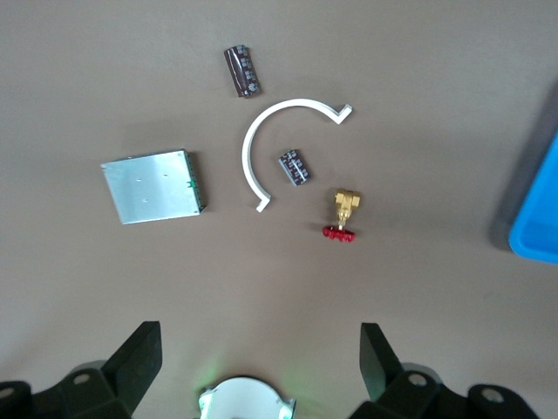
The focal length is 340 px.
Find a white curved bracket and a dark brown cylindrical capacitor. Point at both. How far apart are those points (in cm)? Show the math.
White curved bracket: at (337, 117), depth ≈ 45.5 cm
Dark brown cylindrical capacitor: at (237, 56), depth ≈ 43.5 cm
Gap across the image ≈ 15.2 cm
Depth gap = 45.5 - 43.5 = 2.0 cm
Straight-line distance = sqrt(gap across the image^2 + depth gap^2) = sqrt(15.2^2 + 2.0^2) = 15.3 cm
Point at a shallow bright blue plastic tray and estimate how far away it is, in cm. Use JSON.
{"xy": [534, 235], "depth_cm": 50.8}
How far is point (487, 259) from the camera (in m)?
0.54
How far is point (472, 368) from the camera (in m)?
0.61
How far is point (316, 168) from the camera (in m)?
0.51
